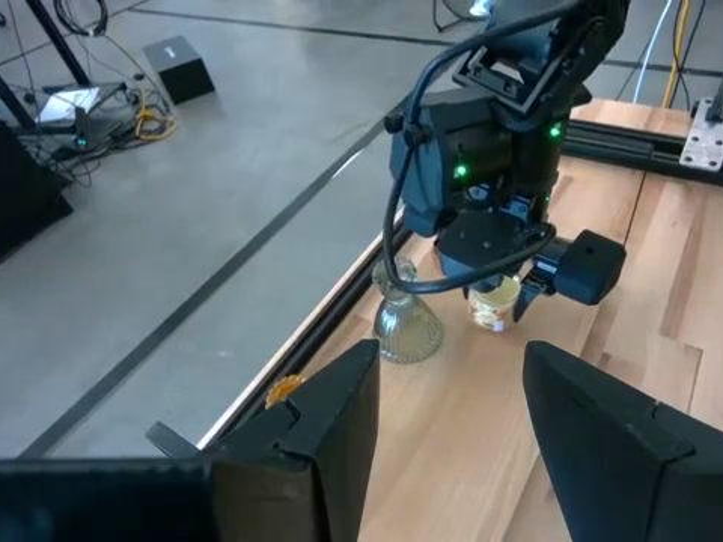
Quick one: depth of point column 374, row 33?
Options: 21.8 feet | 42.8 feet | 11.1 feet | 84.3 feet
11.1 feet
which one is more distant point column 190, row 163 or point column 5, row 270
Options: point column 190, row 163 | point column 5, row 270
point column 190, row 163
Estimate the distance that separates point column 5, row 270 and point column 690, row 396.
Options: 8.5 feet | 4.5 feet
8.5 feet
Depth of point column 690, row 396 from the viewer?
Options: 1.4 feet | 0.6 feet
1.4 feet
